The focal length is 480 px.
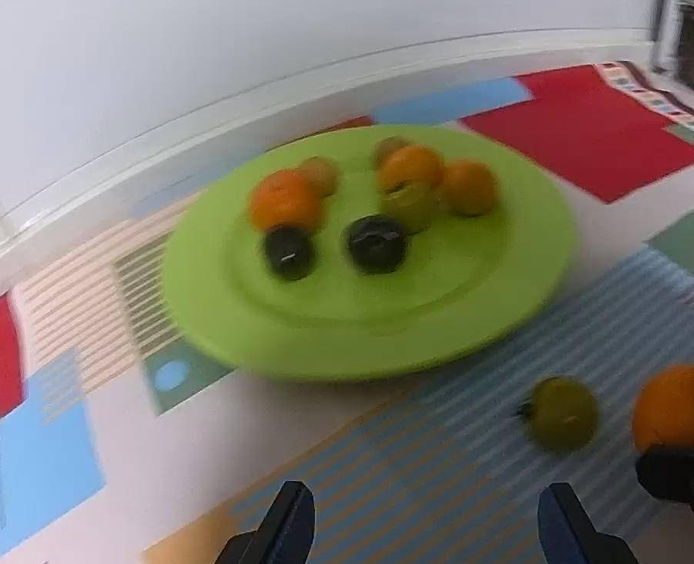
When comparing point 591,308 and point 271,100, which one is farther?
point 271,100

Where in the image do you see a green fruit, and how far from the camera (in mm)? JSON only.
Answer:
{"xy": [561, 413], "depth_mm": 144}

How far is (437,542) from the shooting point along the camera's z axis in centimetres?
13.8

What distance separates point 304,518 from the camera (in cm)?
10.5

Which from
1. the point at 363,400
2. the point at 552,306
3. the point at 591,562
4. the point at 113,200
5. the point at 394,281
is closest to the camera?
the point at 591,562

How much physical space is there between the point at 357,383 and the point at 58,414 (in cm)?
15.9

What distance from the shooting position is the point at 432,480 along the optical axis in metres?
0.155

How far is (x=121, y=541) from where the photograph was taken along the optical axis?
6.02 inches

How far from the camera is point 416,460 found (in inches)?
6.38

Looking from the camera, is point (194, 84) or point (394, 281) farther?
point (194, 84)

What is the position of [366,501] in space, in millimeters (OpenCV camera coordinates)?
(5, 76, 153)

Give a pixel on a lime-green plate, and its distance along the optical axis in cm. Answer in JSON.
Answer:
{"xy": [509, 311], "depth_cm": 18.5}

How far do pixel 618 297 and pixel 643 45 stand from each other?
0.480 m

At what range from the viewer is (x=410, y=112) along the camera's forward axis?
1.202 ft

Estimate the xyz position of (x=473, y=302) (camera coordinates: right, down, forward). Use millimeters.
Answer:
(54, 8, 200)

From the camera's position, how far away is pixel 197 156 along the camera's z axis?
0.316 meters

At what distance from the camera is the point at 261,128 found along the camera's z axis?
1.084 ft

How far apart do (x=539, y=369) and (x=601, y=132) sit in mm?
269

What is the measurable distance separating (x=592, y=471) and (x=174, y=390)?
18.1cm
